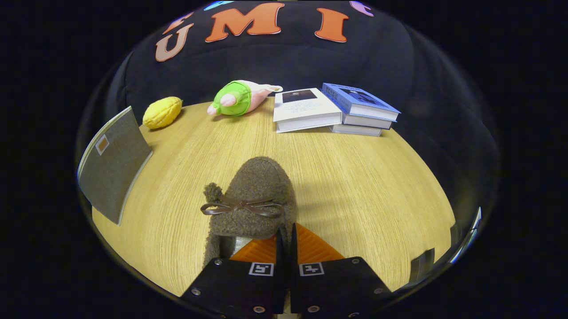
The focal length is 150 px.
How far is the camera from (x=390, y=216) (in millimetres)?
188

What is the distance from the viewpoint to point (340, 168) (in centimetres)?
27.0

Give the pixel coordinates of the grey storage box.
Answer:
(113, 166)

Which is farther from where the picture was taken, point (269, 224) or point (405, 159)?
point (405, 159)

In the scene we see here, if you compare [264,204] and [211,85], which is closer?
[264,204]

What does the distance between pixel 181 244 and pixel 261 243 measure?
0.160 meters

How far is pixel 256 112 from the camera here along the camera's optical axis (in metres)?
0.426

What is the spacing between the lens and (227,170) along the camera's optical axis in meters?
0.256

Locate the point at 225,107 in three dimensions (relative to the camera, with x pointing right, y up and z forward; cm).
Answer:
(-17.0, 18.1, 34.1)

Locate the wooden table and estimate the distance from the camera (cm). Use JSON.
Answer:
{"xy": [377, 186], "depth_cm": 23.7}

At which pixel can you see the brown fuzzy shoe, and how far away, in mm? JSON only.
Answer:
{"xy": [255, 195], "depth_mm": 145}

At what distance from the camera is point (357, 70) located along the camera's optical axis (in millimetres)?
482

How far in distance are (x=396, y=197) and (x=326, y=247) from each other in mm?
214

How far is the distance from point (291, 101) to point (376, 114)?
9.74 inches

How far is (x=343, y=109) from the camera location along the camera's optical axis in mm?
313

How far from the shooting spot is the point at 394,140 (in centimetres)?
36.7

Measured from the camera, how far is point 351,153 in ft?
0.998

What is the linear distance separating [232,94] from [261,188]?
0.308 metres

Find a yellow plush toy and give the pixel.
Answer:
[162, 113]

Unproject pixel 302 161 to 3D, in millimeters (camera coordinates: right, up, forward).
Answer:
(27, 7, 280)

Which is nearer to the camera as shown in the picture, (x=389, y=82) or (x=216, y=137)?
(x=216, y=137)
